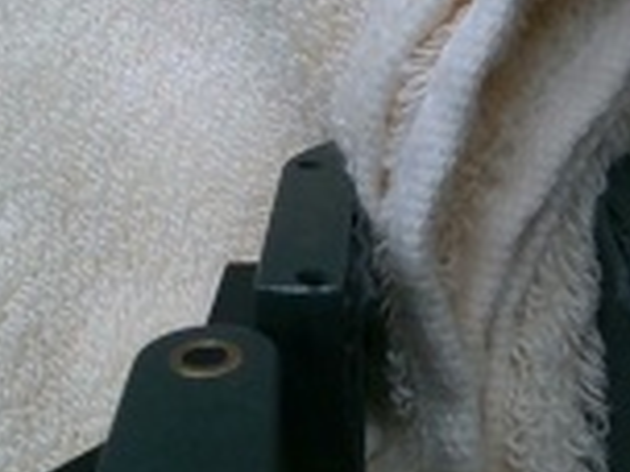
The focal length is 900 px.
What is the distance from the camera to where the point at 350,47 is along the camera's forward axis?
3.78 inches

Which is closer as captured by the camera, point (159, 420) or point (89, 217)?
point (159, 420)

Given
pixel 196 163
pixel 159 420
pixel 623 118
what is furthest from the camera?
pixel 196 163

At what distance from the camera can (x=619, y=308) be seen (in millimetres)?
81

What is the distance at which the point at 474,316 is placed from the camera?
3.38 inches

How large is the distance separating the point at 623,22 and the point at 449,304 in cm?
3.2

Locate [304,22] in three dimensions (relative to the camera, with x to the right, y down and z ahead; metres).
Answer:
(-0.001, -0.025, 0.102)

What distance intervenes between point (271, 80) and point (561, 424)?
0.172 ft

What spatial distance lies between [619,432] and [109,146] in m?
0.074

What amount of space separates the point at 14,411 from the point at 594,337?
6.9 cm

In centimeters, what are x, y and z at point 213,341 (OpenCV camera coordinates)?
(-0.8, 0.8, 7.3)

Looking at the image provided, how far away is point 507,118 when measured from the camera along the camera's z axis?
0.086 meters

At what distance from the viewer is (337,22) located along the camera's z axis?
0.320 ft

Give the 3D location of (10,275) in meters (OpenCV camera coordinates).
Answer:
(-0.040, 0.005, 0.122)

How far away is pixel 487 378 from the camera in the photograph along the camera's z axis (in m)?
0.086

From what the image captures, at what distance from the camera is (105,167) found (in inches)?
4.79

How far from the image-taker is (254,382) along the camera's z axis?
0.068m

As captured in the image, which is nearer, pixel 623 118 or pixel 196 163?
pixel 623 118

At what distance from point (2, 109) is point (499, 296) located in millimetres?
80

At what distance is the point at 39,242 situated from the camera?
123 millimetres

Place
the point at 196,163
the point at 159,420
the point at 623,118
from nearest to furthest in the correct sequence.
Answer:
the point at 159,420 < the point at 623,118 < the point at 196,163

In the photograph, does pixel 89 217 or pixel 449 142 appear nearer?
pixel 449 142
